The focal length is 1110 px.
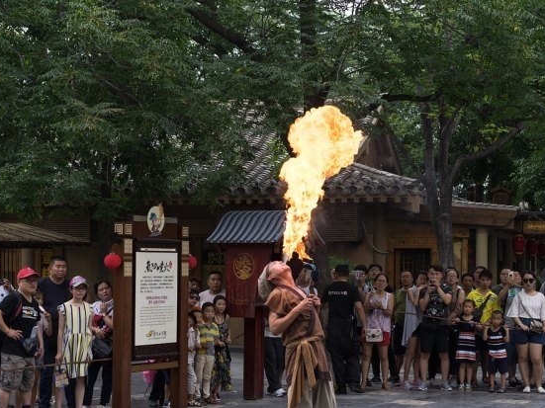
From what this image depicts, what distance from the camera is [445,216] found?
22.6 meters

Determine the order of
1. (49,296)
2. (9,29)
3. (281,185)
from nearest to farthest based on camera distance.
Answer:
(49,296)
(9,29)
(281,185)

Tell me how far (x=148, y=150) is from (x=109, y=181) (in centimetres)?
94

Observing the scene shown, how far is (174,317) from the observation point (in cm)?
1399

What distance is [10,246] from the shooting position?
18.5 metres

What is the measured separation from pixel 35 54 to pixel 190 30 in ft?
8.63

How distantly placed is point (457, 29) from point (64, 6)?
20.1ft

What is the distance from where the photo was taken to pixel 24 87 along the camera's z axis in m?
16.6

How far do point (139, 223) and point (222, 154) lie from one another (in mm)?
4598

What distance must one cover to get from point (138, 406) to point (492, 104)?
7.92 meters

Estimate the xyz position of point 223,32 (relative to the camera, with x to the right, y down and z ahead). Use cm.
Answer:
(-82, -286, 1846)

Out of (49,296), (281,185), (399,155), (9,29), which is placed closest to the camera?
(49,296)

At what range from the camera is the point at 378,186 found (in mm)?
21758

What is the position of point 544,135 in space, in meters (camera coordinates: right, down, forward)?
(4.71, -1.18, 19.18)

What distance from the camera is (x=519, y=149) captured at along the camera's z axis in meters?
28.9

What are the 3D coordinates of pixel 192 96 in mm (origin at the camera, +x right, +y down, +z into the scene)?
(-1221, -1644, 16938)

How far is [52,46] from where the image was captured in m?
16.3

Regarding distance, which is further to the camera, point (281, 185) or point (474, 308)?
point (281, 185)

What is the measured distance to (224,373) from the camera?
15548 millimetres

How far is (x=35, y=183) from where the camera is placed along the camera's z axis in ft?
52.0

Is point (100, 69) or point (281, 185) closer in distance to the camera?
point (100, 69)

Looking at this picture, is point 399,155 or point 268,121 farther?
point 399,155

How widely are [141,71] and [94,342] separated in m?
4.09
